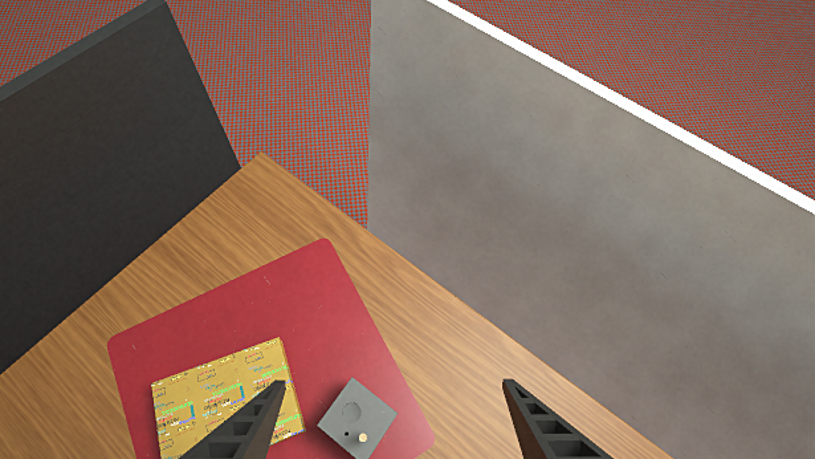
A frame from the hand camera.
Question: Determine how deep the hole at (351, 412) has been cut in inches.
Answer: 0.2

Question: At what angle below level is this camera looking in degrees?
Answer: 64

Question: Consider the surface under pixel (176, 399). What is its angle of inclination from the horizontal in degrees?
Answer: 0

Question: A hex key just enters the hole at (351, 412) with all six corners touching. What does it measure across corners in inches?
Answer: 0.9

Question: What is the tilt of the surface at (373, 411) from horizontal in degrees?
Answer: 0

